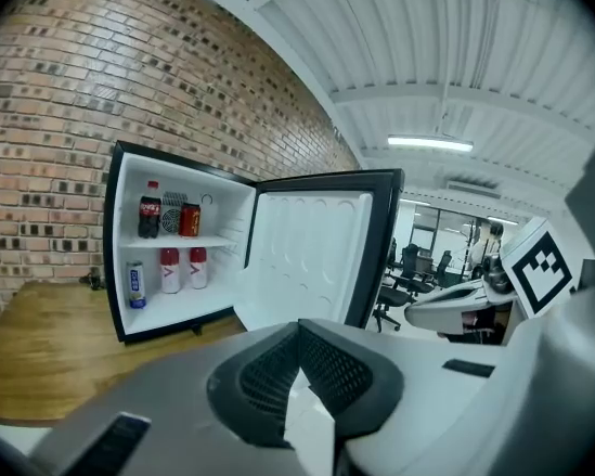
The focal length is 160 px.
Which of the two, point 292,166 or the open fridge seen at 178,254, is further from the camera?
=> Point 292,166.
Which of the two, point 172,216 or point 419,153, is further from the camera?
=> Point 419,153.
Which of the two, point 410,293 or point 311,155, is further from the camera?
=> Point 410,293.
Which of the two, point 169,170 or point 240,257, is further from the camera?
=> Point 240,257.
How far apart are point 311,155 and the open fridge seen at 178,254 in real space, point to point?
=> Roughly 158.1 cm.
